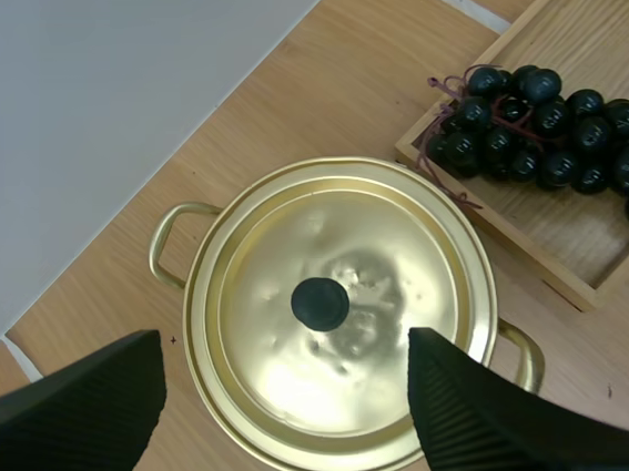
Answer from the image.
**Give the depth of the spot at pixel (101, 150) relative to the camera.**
about 0.368 metres

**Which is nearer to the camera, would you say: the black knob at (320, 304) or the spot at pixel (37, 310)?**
the black knob at (320, 304)

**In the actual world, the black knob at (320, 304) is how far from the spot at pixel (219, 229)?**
about 0.087 metres

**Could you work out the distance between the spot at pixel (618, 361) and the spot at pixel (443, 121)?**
about 0.182 metres

